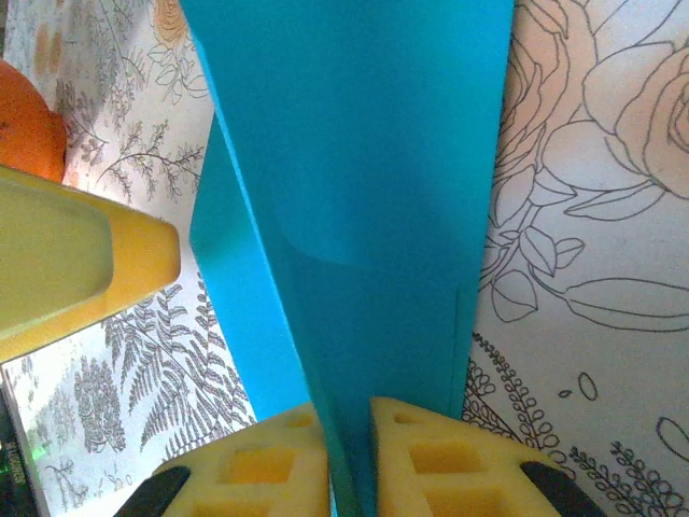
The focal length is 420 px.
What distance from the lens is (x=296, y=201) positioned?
0.076 metres

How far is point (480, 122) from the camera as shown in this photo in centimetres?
7.9

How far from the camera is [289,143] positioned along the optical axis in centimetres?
7.4

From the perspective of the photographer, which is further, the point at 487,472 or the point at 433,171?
the point at 433,171

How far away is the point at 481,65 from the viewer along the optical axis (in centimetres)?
7.8

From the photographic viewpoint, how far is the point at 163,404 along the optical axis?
17.1 cm

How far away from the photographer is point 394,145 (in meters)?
0.082

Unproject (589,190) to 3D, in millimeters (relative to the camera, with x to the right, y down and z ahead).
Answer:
(41, -11, 70)

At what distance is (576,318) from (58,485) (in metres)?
0.321

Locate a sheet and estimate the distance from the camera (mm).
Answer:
(350, 458), 80 mm

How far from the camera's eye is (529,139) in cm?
7.7

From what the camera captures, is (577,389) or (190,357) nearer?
(577,389)

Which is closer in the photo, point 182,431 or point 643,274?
point 643,274

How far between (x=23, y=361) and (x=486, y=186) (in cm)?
39.1

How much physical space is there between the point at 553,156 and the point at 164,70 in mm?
164

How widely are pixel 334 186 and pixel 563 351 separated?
0.165 ft

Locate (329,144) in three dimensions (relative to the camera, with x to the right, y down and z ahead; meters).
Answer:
(-0.003, -0.021, 0.078)

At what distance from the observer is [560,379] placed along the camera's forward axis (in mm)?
73
